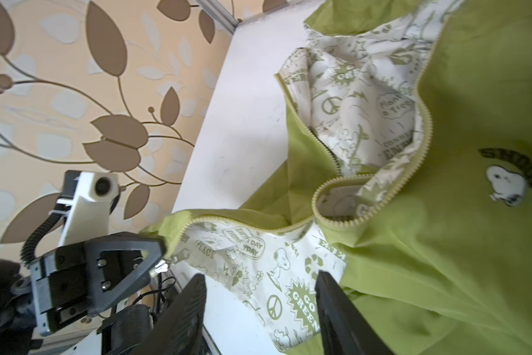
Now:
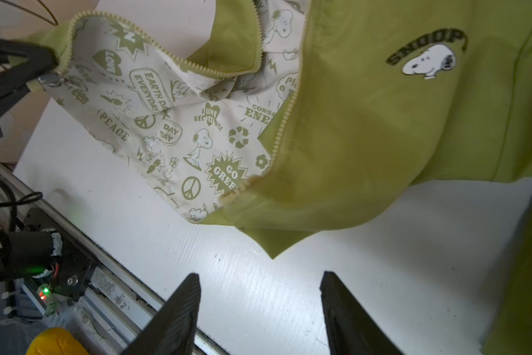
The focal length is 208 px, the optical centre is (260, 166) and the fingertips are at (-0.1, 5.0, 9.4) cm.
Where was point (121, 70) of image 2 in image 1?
[216, 229]
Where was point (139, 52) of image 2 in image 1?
[232, 223]
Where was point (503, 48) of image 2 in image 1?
out of view
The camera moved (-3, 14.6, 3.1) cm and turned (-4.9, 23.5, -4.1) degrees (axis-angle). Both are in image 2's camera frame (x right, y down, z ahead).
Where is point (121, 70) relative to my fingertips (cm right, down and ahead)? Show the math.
Same point in image 1: (216, 229)
Lens distortion: small, but non-square pixels can throw off triangulation
Estimated depth ≈ 22.5 cm
Right of the camera ≈ -15.1 cm
Down from the camera ≈ -9.7 cm
Offset = (right, down, depth) - fingertips = (-15.1, -9.7, 22.5) - (-0.1, 5.0, 9.4) = (-15.0, -14.7, 13.1) cm
Is that point where the fingertips would close? no
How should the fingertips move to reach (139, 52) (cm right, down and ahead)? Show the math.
Same point in image 1: (232, 223)
Lens distortion: small, but non-square pixels can throw off triangulation
Estimated depth ≈ 20.9 cm
Right of the camera ≈ -12.3 cm
Down from the camera ≈ -10.7 cm
Offset = (right, down, depth) - fingertips = (-12.3, -10.7, 20.9) - (-0.1, 5.0, 9.4) = (-12.2, -15.7, 11.5) cm
Is that point where the fingertips would close? no
